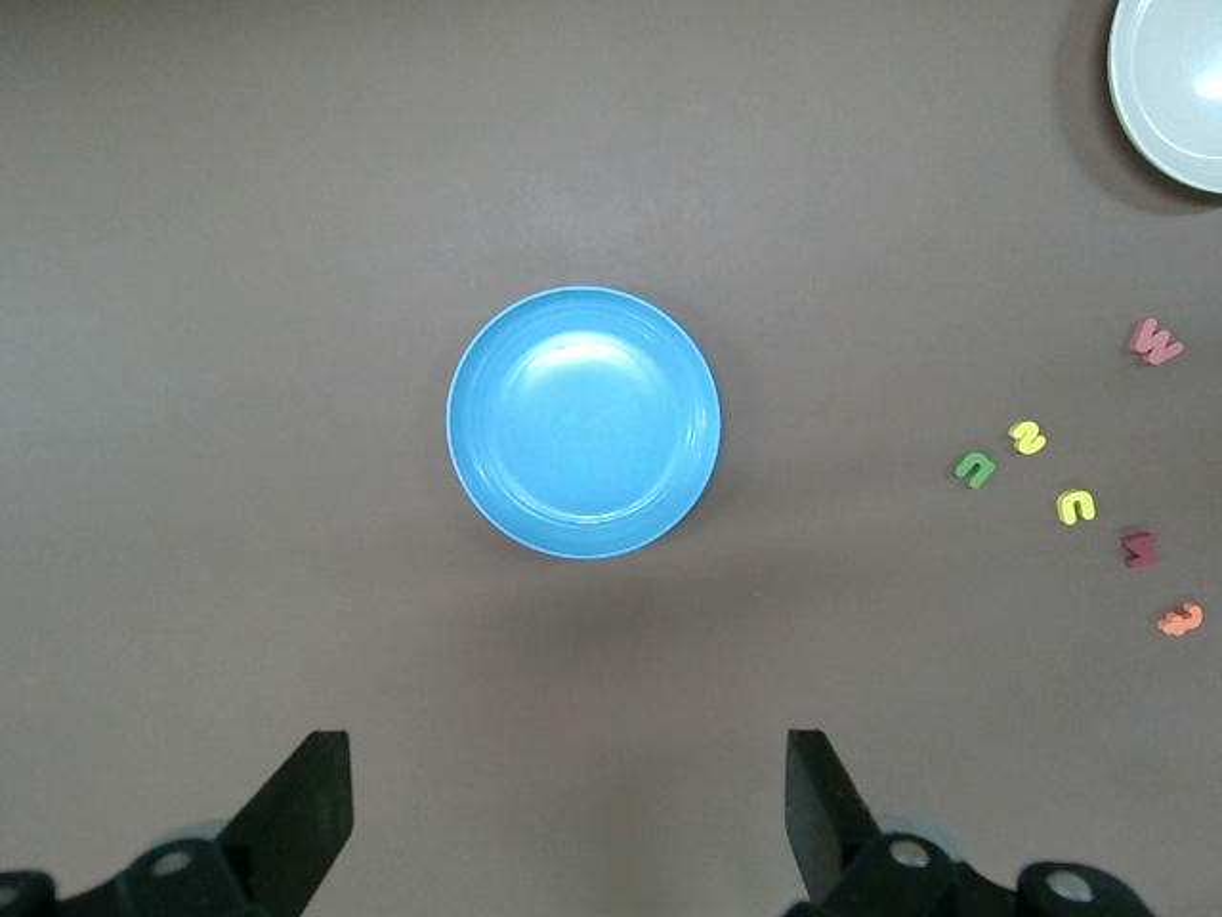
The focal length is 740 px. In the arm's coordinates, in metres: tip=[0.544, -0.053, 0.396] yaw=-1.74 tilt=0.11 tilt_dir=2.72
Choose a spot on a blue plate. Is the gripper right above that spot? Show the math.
Blue plate: at (583, 419)
Where the gripper would land: (617, 448)
Gap right in the picture ≈ -0.026 m
Gap up in the picture ≈ 0.022 m
Picture right, in the arm's axes = (cos(yaw), sin(yaw)) = (cos(-1.74), sin(-1.74)) = (-0.168, -0.986)
Picture up, in the arm's axes = (-sin(yaw), cos(yaw)) = (0.986, -0.168)
Move = gap right × picture right + gap up × picture up = -0.026 × (-0.168, -0.986) + 0.022 × (0.986, -0.168) = (0.026, 0.022) m
Goal = tip + move = (0.544, -0.053) + (0.026, 0.022) = (0.570, -0.031) m
Distance to move = √(0.026² + 0.022²) = 0.034 m
Lined up (within 0.02 m)? 0.034 ≥ 0.02, so no
